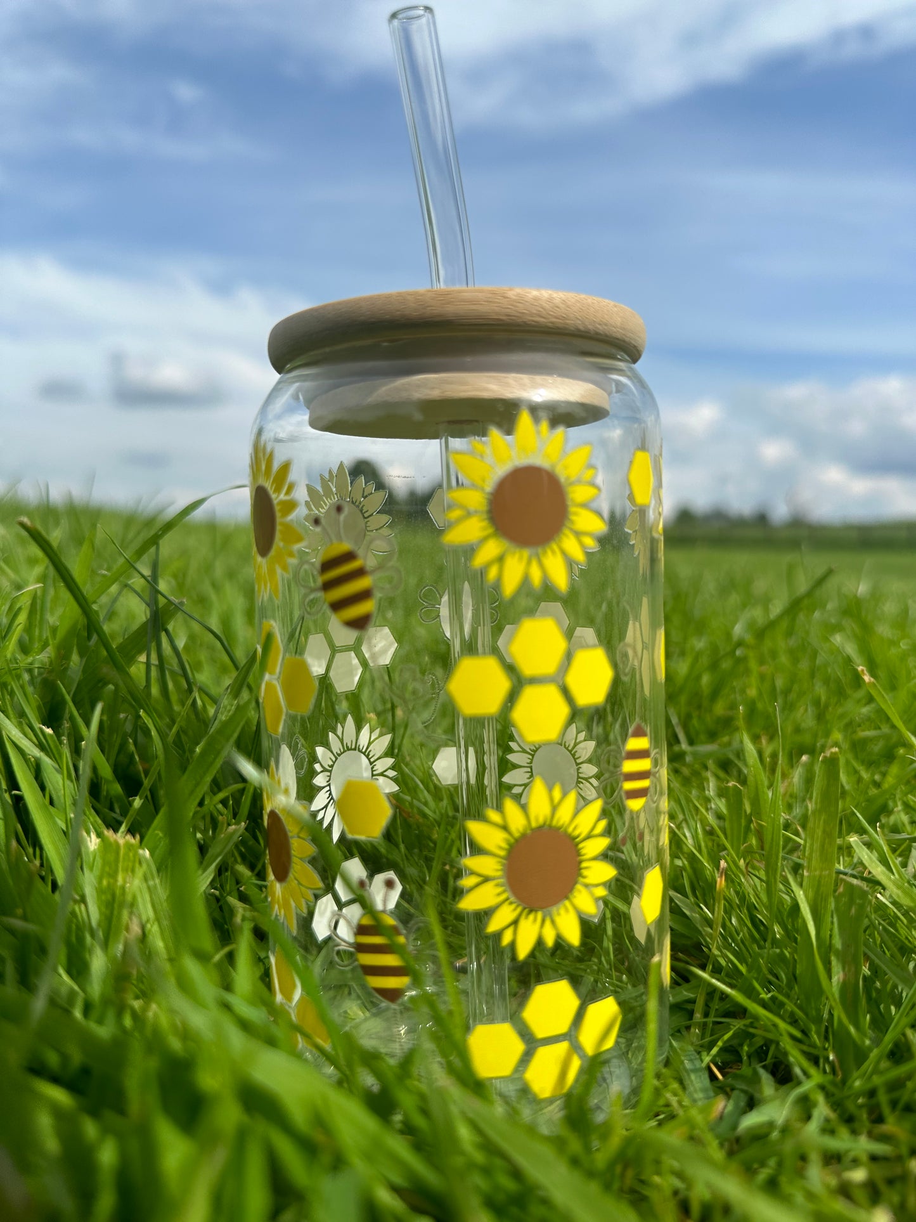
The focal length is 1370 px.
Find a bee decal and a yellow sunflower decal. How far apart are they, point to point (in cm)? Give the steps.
Bee decal: pixel (346, 550), depth ≈ 24.6 cm
Yellow sunflower decal: pixel (525, 506), depth ≈ 23.8 cm
Difference across the image ≈ 3.3 cm
Depth difference = 24.6 − 23.8 = 0.8 cm
Distance = √(difference across the image² + depth difference²) = √(3.3² + 0.8²) = 3.4 cm
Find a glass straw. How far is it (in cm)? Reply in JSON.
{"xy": [462, 577], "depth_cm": 26.0}
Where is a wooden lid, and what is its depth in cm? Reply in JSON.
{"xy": [458, 321], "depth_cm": 22.9}
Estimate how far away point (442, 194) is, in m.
0.277
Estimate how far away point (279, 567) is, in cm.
26.3
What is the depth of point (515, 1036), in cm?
23.5
